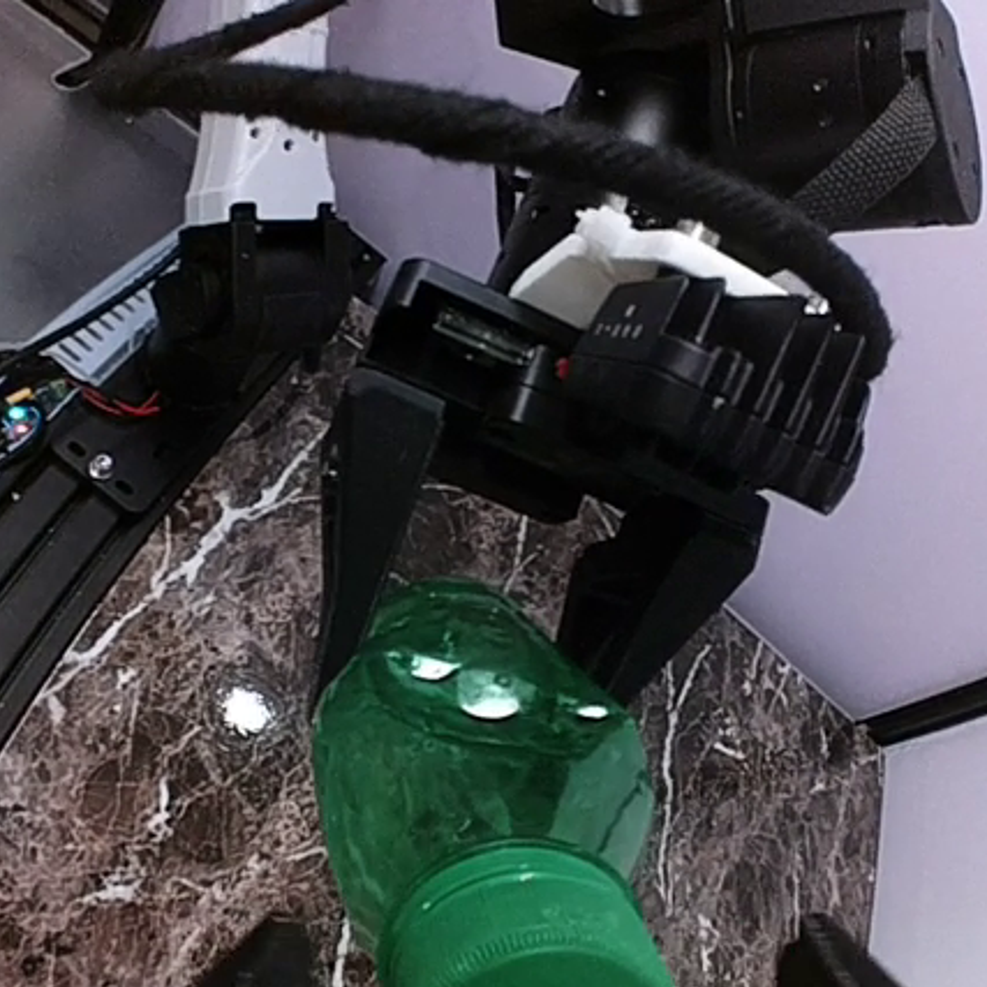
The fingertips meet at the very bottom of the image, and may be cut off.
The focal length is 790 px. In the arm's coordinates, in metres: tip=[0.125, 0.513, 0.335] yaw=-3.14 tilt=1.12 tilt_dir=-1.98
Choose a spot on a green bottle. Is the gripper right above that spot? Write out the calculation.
Green bottle: at (484, 784)
Going straight down, the gripper lands at: (121, 929)
Offset right in the picture ≈ -0.009 m (as if seen from straight overhead; perspective puts the point's pixel right of the landing spot)
Offset up in the picture ≈ 0.022 m
Picture right, in the arm's axes = (cos(yaw), sin(yaw)) = (cos(-3.14), sin(-3.14)) = (-1.000, -0.002)
Picture up, in the arm's axes = (-sin(yaw), cos(yaw)) = (0.002, -1.000)
Move = offset right × picture right + offset up × picture up = -0.009 × (-1.000, -0.002) + 0.022 × (0.002, -1.000) = (0.009, -0.022) m
Goal = tip + move = (0.125, 0.513) + (0.009, -0.022) = (0.134, 0.491) m
Length of the move = √(0.009² + (-0.022)²) = 0.024 m
Lined up (within 0.02 m)? 0.024 ≥ 0.02, so no
